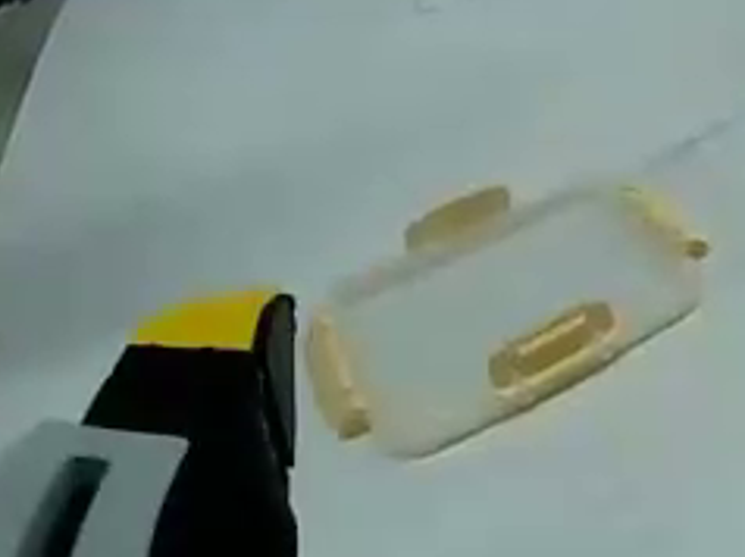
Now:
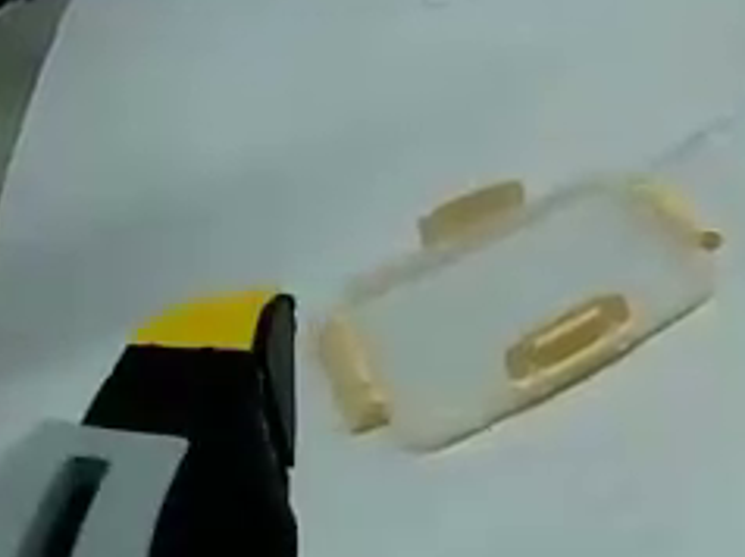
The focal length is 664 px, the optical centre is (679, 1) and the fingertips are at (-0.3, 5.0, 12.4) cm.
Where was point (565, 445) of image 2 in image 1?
[555, 451]
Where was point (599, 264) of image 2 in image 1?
[587, 271]
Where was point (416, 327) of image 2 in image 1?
[406, 332]
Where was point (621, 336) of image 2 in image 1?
[606, 345]
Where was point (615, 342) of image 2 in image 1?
[599, 351]
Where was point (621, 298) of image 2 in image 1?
[606, 307]
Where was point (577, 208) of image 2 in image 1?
[572, 212]
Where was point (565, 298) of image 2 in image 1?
[553, 306]
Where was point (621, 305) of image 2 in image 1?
[605, 313]
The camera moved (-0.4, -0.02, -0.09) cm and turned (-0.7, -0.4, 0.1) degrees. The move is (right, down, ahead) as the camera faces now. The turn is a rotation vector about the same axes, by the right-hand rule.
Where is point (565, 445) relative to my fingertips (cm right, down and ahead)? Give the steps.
Match in image 1: (555, 451)
Lens distortion: too large to triangulate
Estimated depth ~ 22.0 cm
Right of the camera ~ -4.6 cm
Down from the camera ~ 17.8 cm
Offset = (right, down, depth) - fingertips = (-4.6, 17.8, 22.0) - (-0.3, 5.0, 12.4) = (-4.3, 12.8, 9.6) cm
Would the fingertips close on that exact spot? no
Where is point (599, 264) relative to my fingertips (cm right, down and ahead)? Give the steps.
Match in image 1: (587, 271)
Lens distortion: too large to triangulate
Estimated depth ~ 31.2 cm
Right of the camera ~ -4.0 cm
Down from the camera ~ 13.1 cm
Offset = (right, down, depth) - fingertips = (-4.0, 13.1, 31.2) - (-0.3, 5.0, 12.4) = (-3.7, 8.1, 18.8) cm
Would the fingertips close on that exact spot? no
